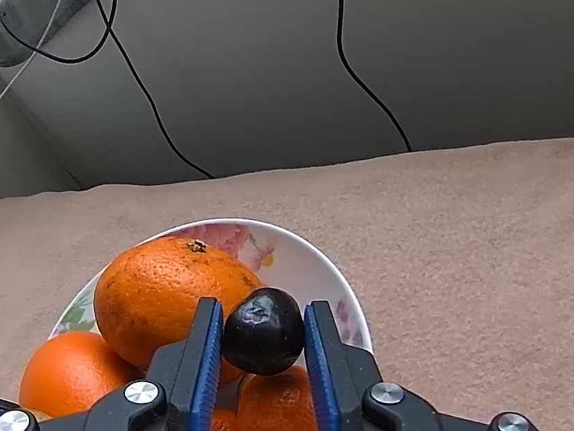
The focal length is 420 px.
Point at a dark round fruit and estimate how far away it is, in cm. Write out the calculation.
Pixel: (261, 337)
Edges: (258, 374), (270, 288)
Apparent size = sqrt((270 - 258)^2 + (374 - 288)^2) = 87 px
Real size ≈ 2.5 cm
Distance from the camera = focal length * real size / apparent size = 420 * 2.5 / 87 = 12.1 cm
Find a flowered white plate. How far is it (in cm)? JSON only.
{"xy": [292, 265], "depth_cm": 18.7}
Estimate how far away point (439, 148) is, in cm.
38.3
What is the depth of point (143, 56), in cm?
40.3
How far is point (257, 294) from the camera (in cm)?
11.9
